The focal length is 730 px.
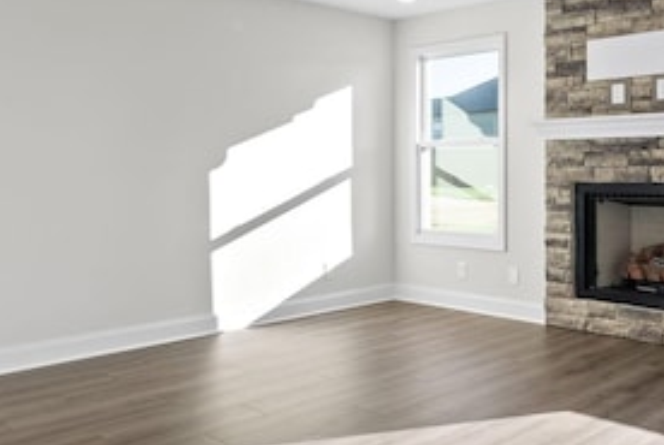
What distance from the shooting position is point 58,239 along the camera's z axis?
16.1ft

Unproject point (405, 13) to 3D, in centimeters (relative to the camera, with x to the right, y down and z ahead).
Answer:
(67, -188, 638)

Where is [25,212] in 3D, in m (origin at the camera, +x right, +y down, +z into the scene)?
(-1.85, -0.08, 4.74)

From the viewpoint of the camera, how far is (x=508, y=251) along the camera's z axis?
5925mm

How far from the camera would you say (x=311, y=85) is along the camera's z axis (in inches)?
241

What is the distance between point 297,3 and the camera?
5964mm

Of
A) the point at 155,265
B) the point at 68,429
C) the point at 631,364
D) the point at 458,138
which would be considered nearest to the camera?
the point at 68,429

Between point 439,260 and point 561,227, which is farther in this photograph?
point 439,260

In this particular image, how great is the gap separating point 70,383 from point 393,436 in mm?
2019

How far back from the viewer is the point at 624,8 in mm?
4967

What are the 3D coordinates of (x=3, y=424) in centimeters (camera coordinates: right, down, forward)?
(-152, 94, 375)

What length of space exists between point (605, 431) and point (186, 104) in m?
3.59

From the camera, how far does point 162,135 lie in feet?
17.4

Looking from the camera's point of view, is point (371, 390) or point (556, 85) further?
point (556, 85)

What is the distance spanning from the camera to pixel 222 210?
5.65 metres

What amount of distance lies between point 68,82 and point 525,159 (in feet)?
11.2

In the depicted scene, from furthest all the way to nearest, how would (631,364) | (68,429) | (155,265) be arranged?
(155,265) → (631,364) → (68,429)

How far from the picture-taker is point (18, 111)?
4679 mm

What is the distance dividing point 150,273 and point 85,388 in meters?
1.16

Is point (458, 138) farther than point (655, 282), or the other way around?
point (458, 138)

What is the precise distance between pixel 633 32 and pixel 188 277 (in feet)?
12.0

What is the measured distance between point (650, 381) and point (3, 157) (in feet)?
13.3

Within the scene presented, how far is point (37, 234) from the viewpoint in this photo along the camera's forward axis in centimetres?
480
